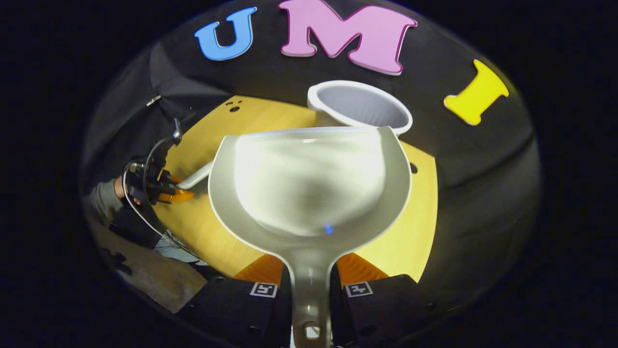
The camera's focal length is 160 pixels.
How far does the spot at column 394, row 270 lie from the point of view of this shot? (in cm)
30.2 centimeters.
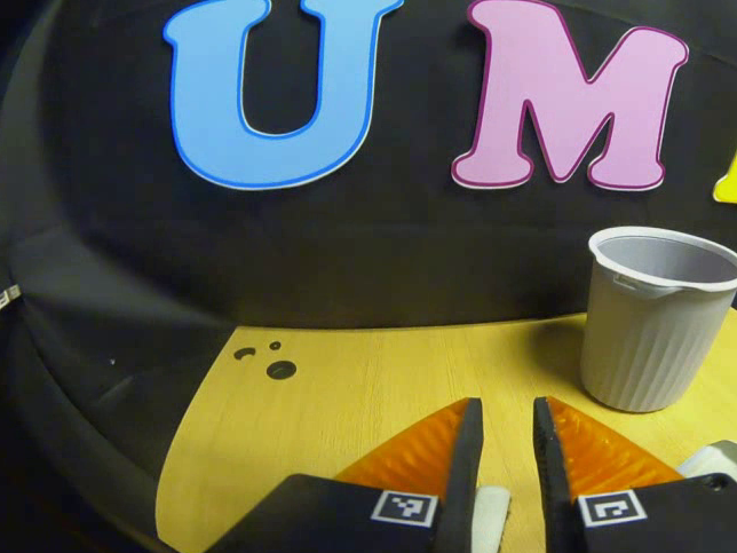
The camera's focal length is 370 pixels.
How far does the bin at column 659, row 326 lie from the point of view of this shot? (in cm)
29.7 centimeters.
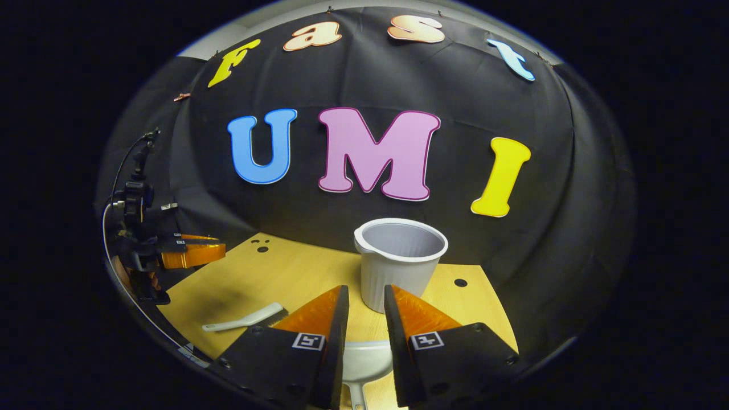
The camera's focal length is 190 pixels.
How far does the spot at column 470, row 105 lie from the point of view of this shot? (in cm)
38.6 centimeters.
